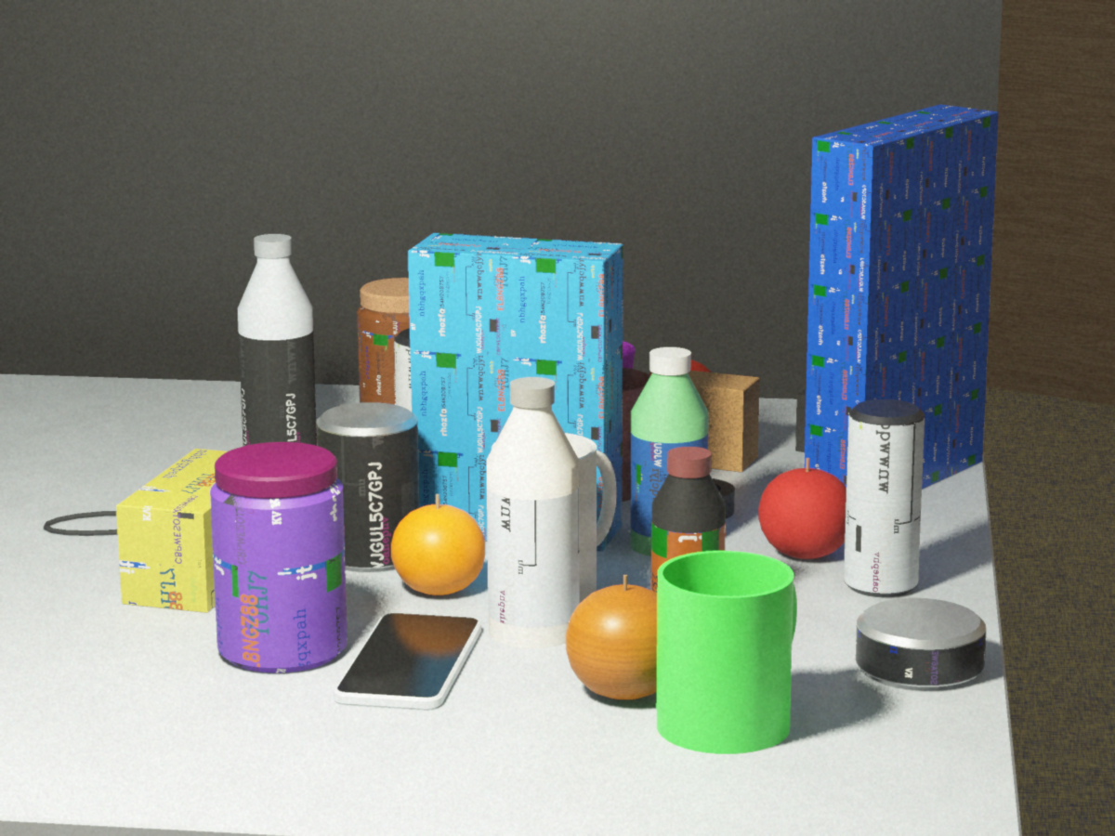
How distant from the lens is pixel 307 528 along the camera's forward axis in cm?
170.8

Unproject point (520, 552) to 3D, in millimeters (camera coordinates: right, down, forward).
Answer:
(-25, 90, 1757)

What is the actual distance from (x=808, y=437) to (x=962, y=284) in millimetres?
179

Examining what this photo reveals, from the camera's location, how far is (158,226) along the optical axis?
8.234 feet

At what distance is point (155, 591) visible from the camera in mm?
1848

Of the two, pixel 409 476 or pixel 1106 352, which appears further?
pixel 1106 352

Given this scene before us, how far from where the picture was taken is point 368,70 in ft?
8.006

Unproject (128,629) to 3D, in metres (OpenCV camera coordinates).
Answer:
(-0.296, 0.146, 1.813)

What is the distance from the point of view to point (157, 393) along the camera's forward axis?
2.369 m

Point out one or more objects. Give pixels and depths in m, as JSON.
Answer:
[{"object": "can", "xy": [373, 476], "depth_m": 1.895}]

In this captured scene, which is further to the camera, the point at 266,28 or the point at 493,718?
the point at 266,28

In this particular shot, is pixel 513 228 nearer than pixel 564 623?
No

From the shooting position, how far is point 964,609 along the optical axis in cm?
174.6

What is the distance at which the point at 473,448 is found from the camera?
1964mm

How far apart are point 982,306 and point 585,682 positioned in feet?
1.990

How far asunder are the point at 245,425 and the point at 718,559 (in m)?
0.609

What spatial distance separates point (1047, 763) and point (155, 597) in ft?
5.439

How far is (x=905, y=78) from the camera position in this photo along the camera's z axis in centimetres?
238.1
